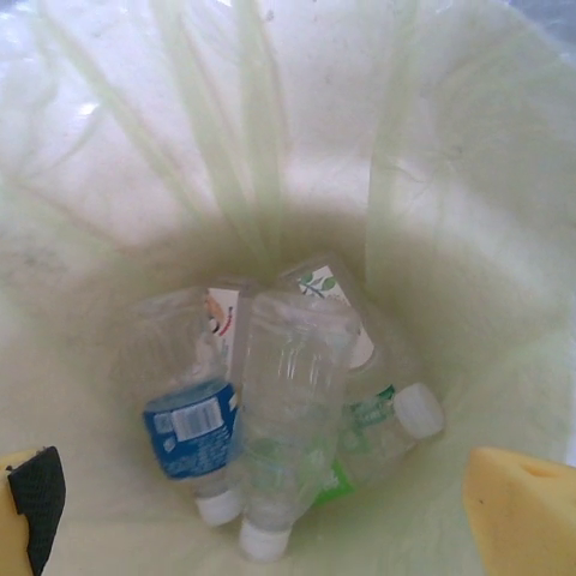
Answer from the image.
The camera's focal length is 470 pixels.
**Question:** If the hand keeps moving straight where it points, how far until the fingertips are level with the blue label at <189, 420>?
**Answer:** Still 16.4 centimeters.

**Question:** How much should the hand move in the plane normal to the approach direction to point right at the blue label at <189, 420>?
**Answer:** It's 4.4 centimeters to the left and 12.9 centimeters down in the gripper's frame.

